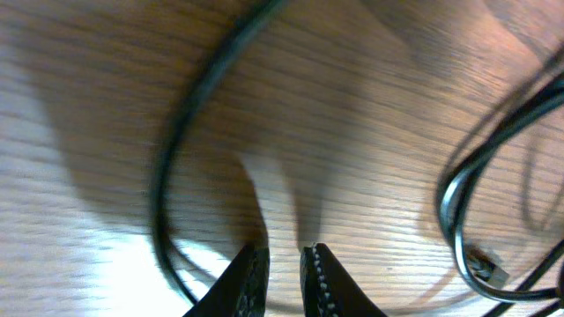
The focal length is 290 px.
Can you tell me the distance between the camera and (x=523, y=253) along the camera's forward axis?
157 mm

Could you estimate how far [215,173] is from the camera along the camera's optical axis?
3.06 inches

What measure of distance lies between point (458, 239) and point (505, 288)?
84 mm

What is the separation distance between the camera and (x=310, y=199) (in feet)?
0.302

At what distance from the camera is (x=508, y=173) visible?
0.117 m

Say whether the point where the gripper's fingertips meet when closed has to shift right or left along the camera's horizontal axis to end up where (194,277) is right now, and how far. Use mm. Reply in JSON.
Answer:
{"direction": "left", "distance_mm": 29}

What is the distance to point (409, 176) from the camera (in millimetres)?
100

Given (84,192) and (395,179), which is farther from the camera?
(395,179)

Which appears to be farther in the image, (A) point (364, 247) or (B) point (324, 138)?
(A) point (364, 247)

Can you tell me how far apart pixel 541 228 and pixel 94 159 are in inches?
7.92

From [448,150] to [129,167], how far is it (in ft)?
0.328

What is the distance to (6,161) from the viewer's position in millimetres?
61

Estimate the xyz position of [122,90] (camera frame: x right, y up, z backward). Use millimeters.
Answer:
(-35, 15, -62)

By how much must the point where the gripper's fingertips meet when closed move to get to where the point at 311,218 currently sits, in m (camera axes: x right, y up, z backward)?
(0.010, 0.014, -0.001)

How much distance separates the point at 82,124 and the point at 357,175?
0.249 ft

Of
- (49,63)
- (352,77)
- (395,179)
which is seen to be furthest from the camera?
(395,179)

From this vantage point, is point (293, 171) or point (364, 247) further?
point (364, 247)

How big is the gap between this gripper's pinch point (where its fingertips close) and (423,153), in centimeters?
6.0

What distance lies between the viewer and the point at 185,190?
7.8 centimetres

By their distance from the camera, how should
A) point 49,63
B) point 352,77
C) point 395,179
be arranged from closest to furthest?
1. point 49,63
2. point 352,77
3. point 395,179

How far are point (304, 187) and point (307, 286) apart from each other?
0.107 feet

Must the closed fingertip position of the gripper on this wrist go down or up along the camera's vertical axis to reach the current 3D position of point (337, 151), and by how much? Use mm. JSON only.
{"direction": "up", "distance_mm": 36}

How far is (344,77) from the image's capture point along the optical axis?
75mm

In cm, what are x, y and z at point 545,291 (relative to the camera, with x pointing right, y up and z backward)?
(15.3, -7.8, -16.6)

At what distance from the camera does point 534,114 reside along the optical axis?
10.2 cm

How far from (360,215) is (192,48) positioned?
0.077 m

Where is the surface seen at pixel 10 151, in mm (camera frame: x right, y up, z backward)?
(-59, 1, -61)
